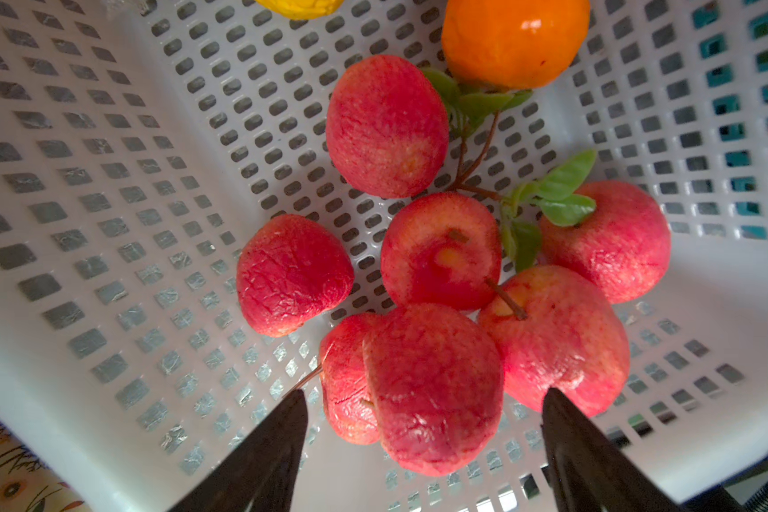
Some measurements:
### Seen through the front of a slide of this image, which side holds the red apple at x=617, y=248, left or right?
right

### If the red apple were pushed sideways toward the image's nearest edge, would it go left or right?
right

### If this photo were rotated 180 degrees, which would then sit nearer the bottom edge, the orange fruit at x=516, y=24 or the red apple?
the orange fruit

